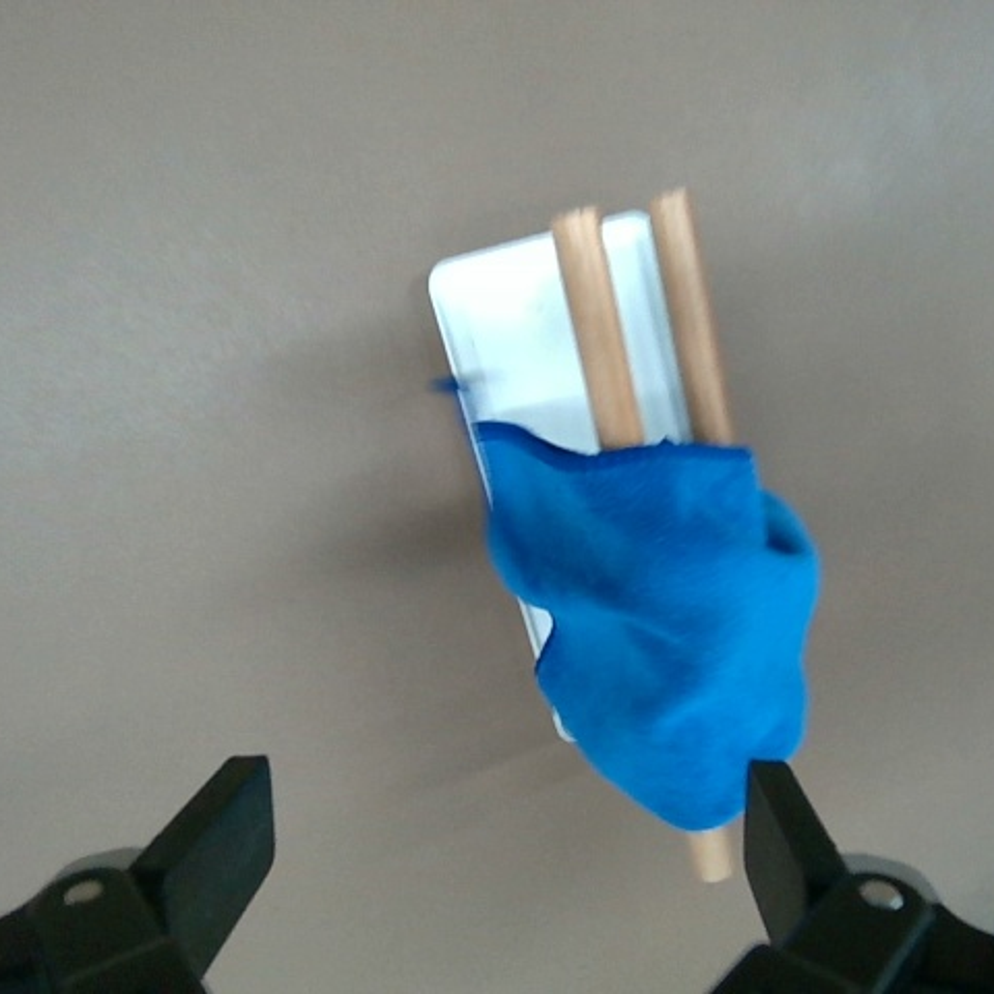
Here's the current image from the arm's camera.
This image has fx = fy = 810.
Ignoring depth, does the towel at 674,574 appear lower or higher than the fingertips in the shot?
higher
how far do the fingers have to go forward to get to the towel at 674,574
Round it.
~10 centimeters
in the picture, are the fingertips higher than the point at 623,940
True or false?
true
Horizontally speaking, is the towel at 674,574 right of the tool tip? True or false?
true
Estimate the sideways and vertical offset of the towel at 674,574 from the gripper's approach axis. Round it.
5 centimeters right; 3 centimeters up
